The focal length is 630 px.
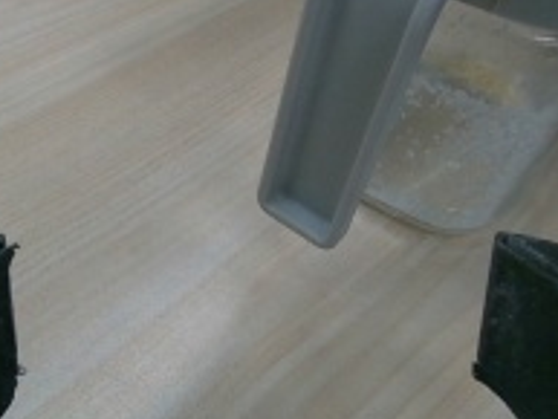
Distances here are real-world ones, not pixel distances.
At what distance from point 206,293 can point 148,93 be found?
7.7 centimetres

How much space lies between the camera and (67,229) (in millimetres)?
164

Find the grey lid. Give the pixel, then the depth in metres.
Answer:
(345, 65), 0.121 metres

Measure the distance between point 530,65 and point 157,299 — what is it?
10.0 cm

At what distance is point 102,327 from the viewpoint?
0.485ft

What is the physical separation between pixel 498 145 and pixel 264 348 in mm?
75

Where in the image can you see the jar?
(487, 119)

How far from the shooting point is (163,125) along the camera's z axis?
195mm

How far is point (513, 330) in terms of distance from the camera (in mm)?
93

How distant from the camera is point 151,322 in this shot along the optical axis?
5.95 inches

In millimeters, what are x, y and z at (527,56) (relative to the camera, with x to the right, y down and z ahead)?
(52, -32, 141)

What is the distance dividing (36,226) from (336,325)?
0.273 feet

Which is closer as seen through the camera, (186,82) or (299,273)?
(299,273)

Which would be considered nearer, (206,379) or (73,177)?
(206,379)

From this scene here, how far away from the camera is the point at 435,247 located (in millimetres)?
181

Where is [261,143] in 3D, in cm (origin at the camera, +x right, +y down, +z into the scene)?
(-0.6, -2.1, 19.6)

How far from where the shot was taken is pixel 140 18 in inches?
8.94

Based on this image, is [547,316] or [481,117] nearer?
[547,316]

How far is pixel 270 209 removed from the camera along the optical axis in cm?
14.6
